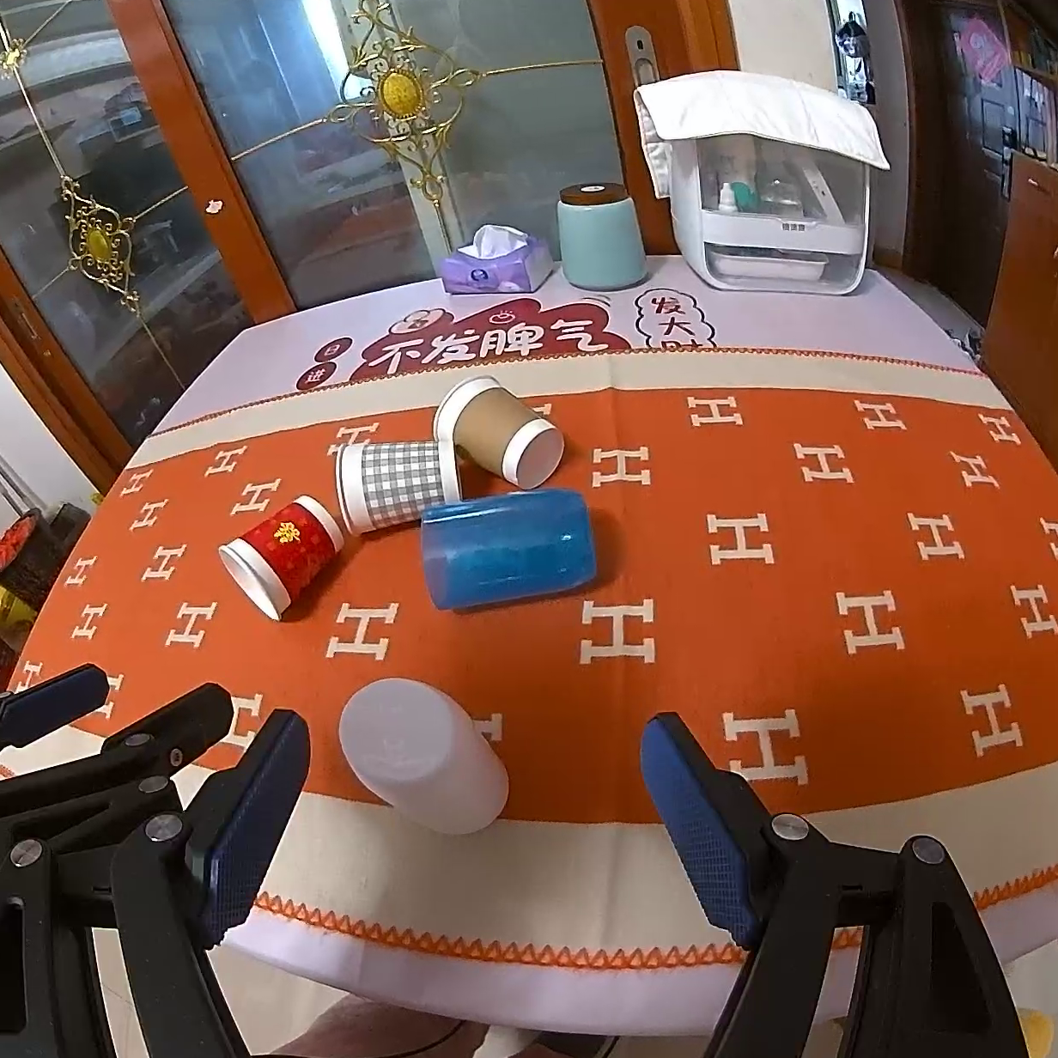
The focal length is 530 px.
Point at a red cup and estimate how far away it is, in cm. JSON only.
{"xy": [272, 561], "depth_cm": 36.9}
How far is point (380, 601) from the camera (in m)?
0.396
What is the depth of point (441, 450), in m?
0.396
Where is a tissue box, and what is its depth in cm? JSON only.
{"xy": [525, 266], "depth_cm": 63.8}
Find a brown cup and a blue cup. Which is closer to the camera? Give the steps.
Brown cup: pixel (483, 417), depth ≈ 40.4 cm
Blue cup: pixel (511, 545), depth ≈ 32.7 cm
Comparison: 32.7 < 40.4
Answer: blue cup
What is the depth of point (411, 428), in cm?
52.0
